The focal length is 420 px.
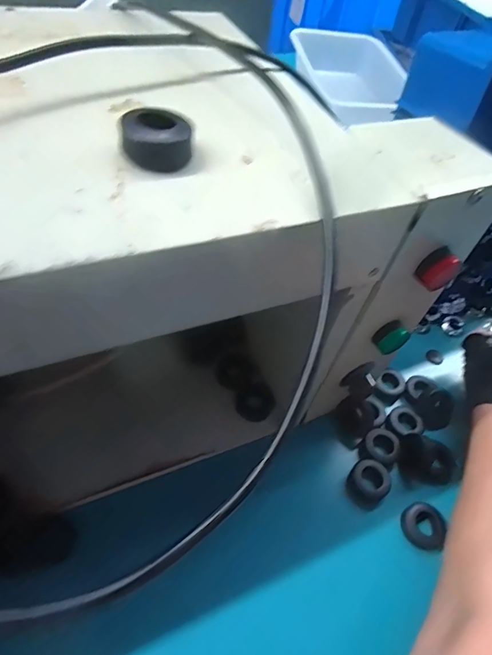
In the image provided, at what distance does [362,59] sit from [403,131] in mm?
704

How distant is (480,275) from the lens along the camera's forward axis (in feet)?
1.954

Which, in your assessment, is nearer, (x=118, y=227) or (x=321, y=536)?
(x=118, y=227)

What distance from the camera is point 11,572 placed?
333 millimetres

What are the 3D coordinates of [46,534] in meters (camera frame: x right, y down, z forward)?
(-0.166, 0.172, 0.348)

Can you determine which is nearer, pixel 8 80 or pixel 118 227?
pixel 118 227

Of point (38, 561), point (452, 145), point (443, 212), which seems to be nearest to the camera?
point (443, 212)

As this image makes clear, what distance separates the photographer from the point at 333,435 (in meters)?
0.440

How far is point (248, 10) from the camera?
0.531 metres

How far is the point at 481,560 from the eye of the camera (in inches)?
10.52

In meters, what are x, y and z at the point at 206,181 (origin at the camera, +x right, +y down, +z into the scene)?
(-0.020, -0.075, 0.216)

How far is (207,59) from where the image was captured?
0.295 metres

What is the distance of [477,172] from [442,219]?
1.55 inches

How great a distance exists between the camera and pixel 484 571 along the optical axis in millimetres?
260

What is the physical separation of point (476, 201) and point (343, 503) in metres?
0.297

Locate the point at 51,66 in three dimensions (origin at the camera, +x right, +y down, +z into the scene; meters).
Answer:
(-0.111, -0.149, 0.239)

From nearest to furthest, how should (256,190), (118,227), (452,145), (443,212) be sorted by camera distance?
(118,227) < (256,190) < (443,212) < (452,145)

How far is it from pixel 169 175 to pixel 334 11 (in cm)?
133.9

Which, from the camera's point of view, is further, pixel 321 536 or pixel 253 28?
pixel 253 28

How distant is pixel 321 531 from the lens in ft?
1.269

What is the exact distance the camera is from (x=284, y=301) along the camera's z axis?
0.245 metres

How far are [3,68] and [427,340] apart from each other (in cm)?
51.1

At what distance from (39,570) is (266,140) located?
1.198ft
